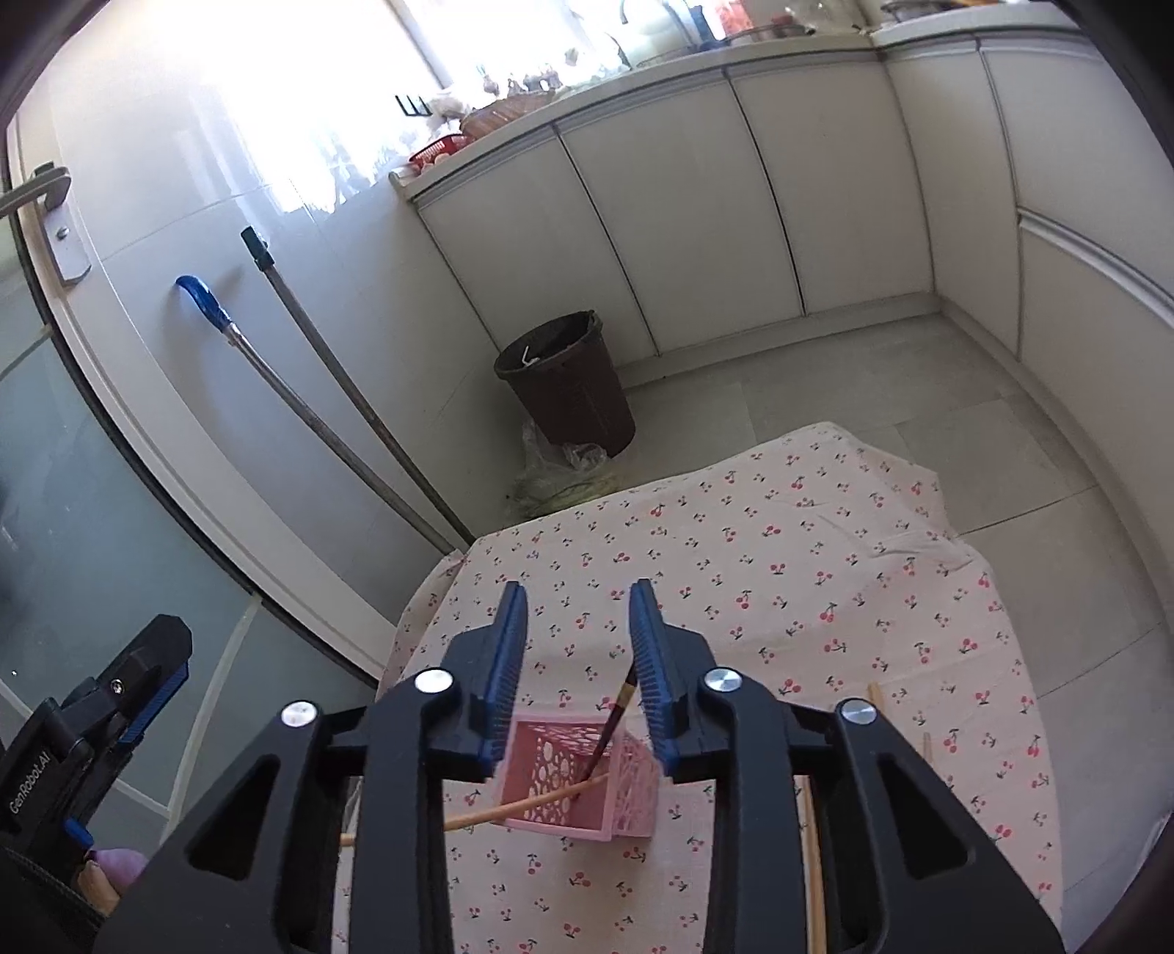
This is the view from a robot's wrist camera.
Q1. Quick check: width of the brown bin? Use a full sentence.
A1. From the image, the width of the brown bin is estimated at 0.216 metres.

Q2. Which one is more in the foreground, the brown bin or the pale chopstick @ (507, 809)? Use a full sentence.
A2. Of the brown bin and the pale chopstick @ (507, 809), the camera is closer to the pale chopstick.

